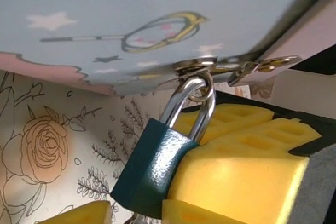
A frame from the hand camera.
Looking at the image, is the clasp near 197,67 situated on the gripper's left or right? Right.
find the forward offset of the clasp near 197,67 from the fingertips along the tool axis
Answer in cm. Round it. 3 cm.
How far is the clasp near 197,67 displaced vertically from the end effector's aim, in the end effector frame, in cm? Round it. Up: 3 cm.
